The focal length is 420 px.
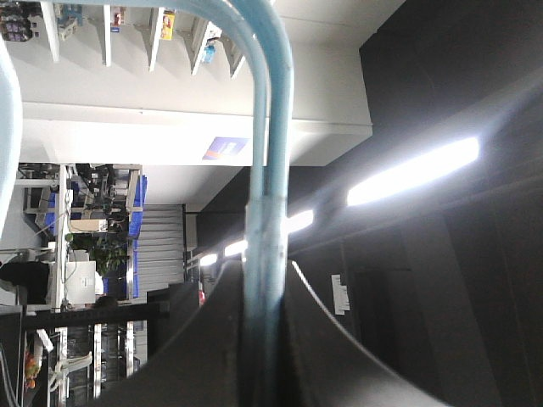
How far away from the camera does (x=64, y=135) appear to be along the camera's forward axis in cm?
317.0

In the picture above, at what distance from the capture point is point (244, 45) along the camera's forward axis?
0.108 m

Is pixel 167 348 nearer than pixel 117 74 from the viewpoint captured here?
Yes

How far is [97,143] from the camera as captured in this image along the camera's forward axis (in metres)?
3.392

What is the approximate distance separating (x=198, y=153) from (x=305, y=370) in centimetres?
382.2

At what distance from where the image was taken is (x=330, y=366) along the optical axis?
70mm

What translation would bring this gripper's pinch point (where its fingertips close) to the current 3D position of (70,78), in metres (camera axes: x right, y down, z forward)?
(-1.366, -0.793, 2.897)

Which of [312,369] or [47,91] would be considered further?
[47,91]

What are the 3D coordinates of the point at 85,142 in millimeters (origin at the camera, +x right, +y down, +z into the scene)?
(-1403, -334, 3344)

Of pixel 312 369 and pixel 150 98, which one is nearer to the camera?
pixel 312 369

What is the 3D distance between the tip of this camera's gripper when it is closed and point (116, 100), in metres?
3.233

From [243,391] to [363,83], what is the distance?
4035 millimetres

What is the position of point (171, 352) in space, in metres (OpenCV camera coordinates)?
(-0.016, 0.029, 0.073)

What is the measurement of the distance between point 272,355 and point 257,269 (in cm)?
2.0

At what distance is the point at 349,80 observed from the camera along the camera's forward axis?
3849 millimetres

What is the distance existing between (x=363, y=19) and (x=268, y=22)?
12.525ft

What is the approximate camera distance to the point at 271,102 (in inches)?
3.91

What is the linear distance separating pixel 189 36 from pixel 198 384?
343.2 centimetres

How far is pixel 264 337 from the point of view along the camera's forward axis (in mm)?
95

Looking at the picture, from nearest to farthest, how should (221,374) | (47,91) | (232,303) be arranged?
1. (221,374)
2. (232,303)
3. (47,91)

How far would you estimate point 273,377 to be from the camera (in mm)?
92

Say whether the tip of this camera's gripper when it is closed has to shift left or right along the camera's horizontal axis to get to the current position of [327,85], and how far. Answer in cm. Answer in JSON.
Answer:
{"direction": "right", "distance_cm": 59.0}

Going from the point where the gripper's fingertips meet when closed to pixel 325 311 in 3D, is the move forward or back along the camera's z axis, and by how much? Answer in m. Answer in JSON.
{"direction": "back", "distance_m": 0.031}

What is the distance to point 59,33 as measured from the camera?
9.214ft

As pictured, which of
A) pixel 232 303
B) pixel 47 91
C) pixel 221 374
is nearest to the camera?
pixel 221 374

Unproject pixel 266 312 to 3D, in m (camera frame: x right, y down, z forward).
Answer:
(0.001, 0.030, 0.097)

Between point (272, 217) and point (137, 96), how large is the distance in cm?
326.2
